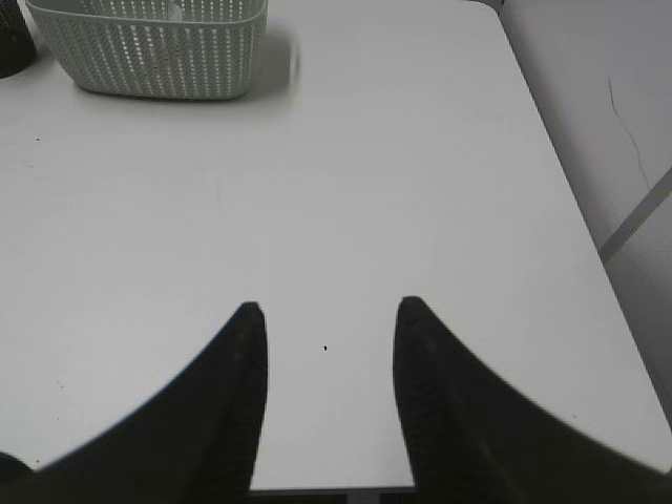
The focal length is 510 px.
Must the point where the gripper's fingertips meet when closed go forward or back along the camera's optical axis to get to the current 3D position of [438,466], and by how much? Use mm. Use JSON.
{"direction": "back", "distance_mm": 36}

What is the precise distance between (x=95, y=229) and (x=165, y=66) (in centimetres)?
16.2

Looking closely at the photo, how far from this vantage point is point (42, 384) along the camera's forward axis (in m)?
0.33

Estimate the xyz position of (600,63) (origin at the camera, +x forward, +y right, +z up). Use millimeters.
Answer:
(490, 247, 160)

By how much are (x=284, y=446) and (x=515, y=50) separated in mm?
555

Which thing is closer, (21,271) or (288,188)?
(21,271)

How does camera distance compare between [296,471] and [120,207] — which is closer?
[296,471]

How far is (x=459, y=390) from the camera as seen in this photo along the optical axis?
0.265ft

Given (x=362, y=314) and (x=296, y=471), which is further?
(x=362, y=314)

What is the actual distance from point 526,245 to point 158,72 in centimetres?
35.6

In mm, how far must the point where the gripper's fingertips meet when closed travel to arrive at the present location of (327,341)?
242

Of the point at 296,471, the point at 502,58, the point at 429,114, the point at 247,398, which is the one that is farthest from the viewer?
the point at 502,58

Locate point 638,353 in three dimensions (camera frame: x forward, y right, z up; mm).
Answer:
(374, 216, -87)

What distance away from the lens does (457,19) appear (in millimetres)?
637

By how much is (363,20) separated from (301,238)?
0.34 meters

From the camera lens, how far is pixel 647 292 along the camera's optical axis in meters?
0.42

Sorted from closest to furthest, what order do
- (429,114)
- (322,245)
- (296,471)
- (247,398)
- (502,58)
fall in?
(247,398)
(296,471)
(322,245)
(429,114)
(502,58)

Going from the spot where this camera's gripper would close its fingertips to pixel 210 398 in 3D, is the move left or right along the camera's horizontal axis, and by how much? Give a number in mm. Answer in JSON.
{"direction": "left", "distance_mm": 18}

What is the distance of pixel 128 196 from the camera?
42.4 cm

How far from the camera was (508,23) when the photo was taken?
2.209ft

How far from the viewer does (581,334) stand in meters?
0.38

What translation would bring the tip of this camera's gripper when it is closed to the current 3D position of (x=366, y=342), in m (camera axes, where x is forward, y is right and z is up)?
(0.239, 0.021, -0.052)

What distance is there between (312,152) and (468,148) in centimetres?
15.0

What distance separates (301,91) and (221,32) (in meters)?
0.11

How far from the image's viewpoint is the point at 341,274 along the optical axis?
393mm

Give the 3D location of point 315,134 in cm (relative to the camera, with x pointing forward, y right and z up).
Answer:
(48.8, -2.2, 9.3)

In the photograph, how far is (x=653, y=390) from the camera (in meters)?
0.36
